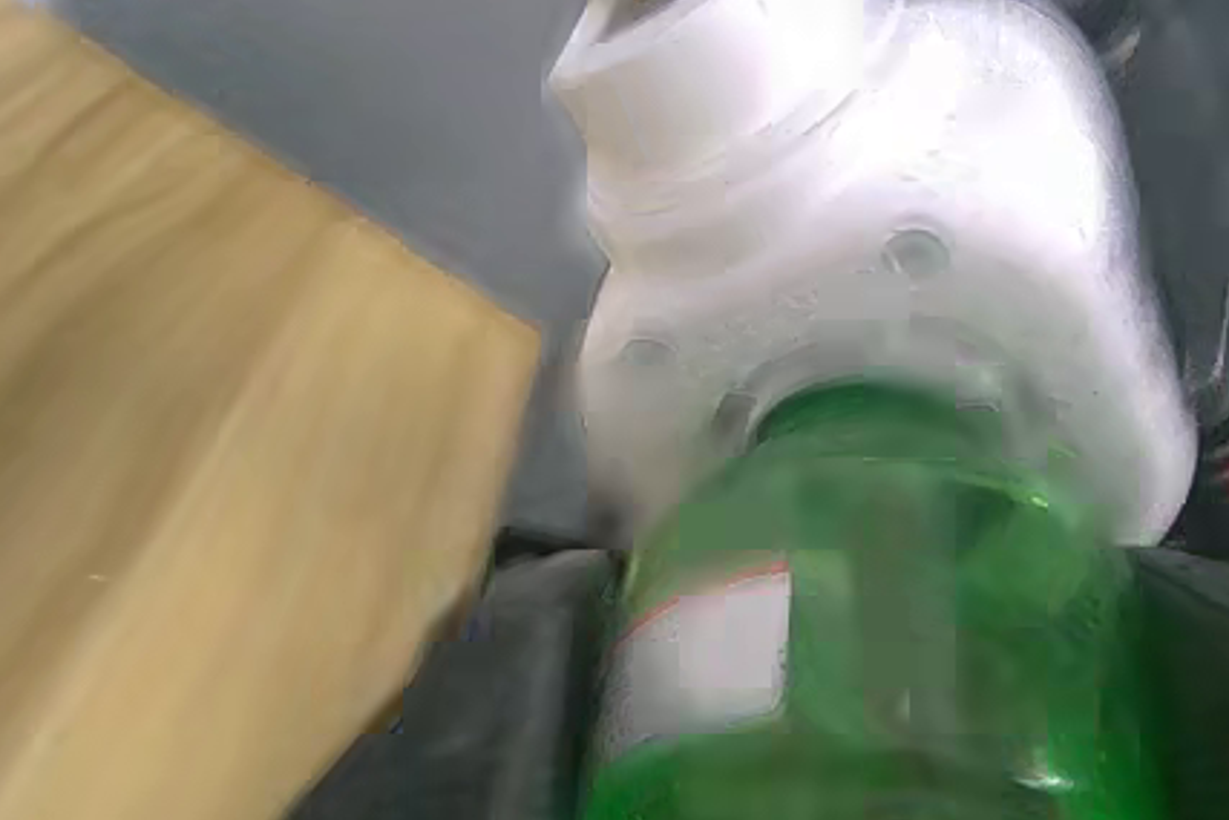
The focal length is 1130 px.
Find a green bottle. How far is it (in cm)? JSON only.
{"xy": [870, 749], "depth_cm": 6.9}
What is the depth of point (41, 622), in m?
0.304
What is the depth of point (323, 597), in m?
0.373
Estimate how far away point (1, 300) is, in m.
0.367
